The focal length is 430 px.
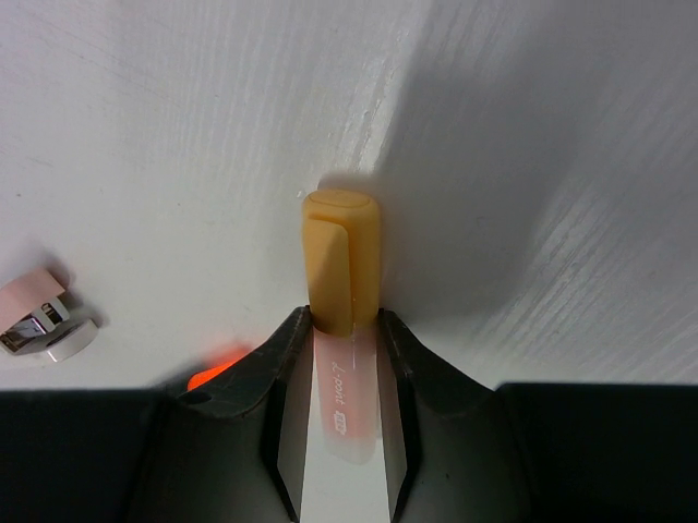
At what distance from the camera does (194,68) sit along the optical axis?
0.13m

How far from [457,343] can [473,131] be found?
7.1cm

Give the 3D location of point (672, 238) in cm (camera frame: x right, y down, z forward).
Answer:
(8.2, -0.5, 10.6)

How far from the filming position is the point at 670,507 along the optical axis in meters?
0.03

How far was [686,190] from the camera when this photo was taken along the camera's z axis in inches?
3.94

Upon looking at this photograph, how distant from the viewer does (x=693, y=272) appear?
10.9 cm

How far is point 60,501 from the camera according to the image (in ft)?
0.10

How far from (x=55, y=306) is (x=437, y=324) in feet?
0.58

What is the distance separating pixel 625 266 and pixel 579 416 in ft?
0.33

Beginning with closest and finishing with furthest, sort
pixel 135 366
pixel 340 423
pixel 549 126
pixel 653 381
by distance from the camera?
pixel 549 126
pixel 653 381
pixel 340 423
pixel 135 366

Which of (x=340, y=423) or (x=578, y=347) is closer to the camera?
(x=578, y=347)

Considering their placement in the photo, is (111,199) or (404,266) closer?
(404,266)

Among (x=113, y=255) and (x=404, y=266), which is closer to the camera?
(x=404, y=266)

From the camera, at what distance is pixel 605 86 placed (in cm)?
9.5

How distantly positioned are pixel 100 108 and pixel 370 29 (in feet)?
0.33

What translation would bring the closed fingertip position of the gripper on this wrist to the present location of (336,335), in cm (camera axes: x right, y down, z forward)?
(-0.3, 0.4, -1.0)

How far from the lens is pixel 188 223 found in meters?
0.16

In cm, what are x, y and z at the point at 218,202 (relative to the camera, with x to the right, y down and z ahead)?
(-4.4, -2.0, 15.0)

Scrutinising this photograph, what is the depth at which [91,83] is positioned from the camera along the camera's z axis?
0.14 metres

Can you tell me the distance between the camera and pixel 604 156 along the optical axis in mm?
103

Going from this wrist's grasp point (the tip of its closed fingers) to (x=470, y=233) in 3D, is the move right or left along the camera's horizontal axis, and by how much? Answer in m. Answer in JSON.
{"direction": "right", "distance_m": 0.036}

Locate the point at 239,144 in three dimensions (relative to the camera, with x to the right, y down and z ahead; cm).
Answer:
(-3.3, -3.6, 13.5)

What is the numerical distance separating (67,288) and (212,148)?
12.7cm

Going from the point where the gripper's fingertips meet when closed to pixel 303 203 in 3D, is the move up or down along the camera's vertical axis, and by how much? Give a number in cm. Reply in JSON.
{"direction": "up", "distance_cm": 3.7}

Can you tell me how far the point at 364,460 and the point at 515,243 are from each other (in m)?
0.12

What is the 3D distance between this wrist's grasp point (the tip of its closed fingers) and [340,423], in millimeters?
46

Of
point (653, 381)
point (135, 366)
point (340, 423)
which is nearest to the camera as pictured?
point (653, 381)
